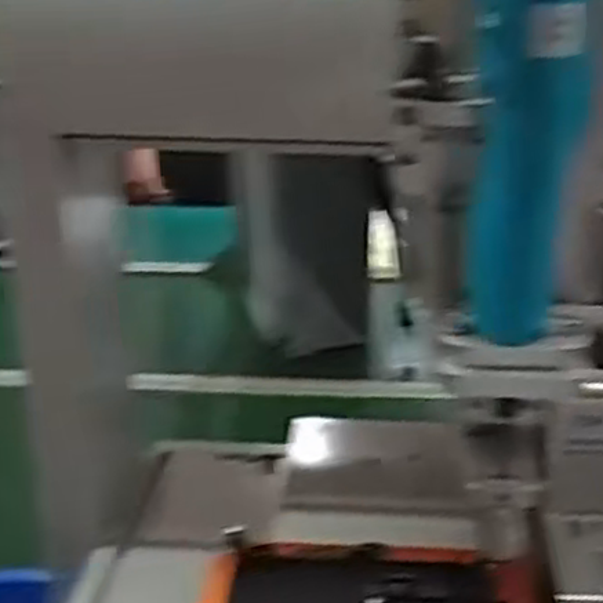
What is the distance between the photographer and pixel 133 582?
0.613 m

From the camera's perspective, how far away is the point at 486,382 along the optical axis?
1.378ft

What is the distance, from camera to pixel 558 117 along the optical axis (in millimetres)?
394

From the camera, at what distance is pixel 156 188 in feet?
7.091

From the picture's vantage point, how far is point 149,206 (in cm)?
207.3

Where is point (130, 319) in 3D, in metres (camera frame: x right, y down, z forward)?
(-0.252, 0.027, 1.544)

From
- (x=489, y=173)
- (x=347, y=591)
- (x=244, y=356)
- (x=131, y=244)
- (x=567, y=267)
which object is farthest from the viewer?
(x=131, y=244)

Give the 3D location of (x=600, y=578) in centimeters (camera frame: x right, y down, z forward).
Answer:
(14.0, 13.0, 46.9)

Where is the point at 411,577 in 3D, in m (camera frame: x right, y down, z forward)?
(0.055, 0.137, 0.502)

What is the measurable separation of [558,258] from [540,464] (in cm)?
13.0

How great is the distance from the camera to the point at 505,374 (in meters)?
0.421

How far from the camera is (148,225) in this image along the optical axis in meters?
2.080

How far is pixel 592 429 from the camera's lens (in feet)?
1.717

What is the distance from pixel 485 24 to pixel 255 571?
0.945ft

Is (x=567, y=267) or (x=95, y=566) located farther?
(x=95, y=566)

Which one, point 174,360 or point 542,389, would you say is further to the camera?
point 174,360

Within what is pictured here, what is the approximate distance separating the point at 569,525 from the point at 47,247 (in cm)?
32.4

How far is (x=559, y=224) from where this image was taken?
42.1cm

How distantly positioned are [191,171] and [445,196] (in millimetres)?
1748

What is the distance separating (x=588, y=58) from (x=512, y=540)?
21.6 centimetres

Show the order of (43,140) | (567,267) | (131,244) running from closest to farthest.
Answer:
(567,267) < (43,140) < (131,244)

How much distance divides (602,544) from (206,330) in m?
1.090

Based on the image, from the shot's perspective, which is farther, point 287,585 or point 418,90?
point 287,585
